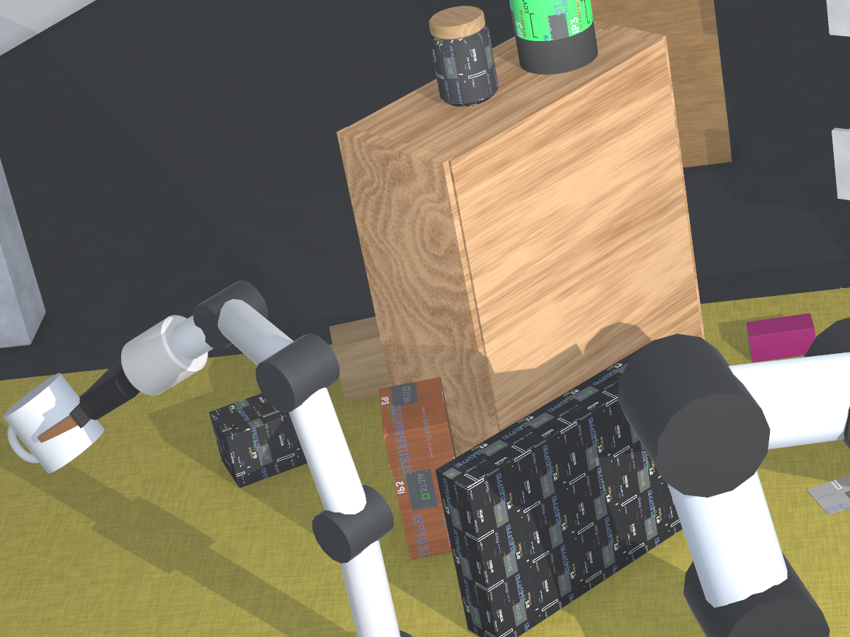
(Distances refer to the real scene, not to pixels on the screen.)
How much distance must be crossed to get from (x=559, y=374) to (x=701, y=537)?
531mm

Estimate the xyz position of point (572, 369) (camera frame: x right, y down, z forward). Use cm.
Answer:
(16.7, 5.8, 244.8)

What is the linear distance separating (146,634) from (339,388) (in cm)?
49.4

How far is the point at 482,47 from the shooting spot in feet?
7.596

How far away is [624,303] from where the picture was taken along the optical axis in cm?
248.1

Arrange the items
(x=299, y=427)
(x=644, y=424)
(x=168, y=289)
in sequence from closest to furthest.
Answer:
(x=644, y=424)
(x=299, y=427)
(x=168, y=289)

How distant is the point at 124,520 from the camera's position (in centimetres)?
252.3

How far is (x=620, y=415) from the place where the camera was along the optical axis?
219.9cm

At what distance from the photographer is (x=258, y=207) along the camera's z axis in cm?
489.3

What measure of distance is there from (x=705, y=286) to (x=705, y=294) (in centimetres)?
3.1

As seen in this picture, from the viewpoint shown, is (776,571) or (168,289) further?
(168,289)

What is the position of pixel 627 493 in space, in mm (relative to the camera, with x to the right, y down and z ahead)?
(209, 181, 2240)

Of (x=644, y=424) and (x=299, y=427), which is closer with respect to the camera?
(x=644, y=424)

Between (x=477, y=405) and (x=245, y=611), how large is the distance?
338mm

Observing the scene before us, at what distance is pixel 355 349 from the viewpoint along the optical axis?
2639 mm

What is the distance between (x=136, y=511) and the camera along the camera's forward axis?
8.319 feet

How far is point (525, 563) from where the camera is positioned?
2174mm
